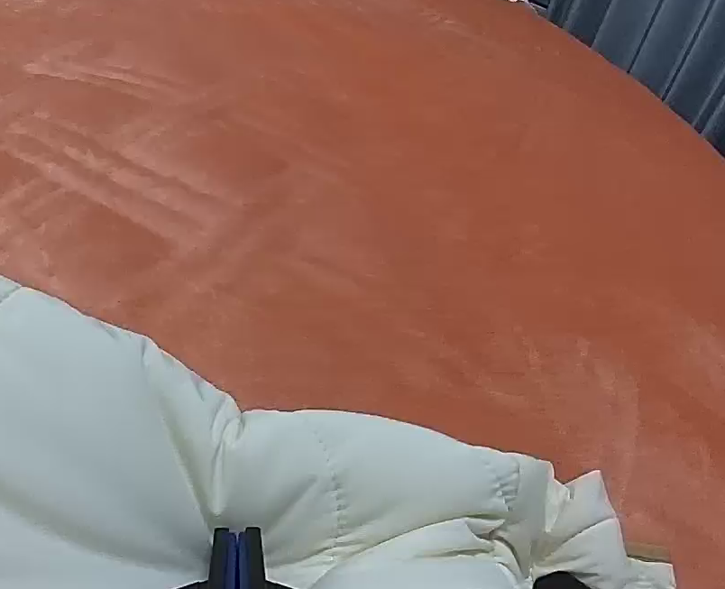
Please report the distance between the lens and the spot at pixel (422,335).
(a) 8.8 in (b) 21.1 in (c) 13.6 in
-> a
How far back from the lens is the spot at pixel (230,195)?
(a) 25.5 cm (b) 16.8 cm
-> a
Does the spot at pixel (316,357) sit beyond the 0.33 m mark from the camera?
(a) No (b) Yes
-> a
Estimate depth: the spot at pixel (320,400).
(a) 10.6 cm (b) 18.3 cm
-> b
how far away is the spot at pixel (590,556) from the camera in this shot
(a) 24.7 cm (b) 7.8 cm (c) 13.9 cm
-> c
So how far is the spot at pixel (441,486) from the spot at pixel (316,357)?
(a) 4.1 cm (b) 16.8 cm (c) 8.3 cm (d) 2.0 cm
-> c
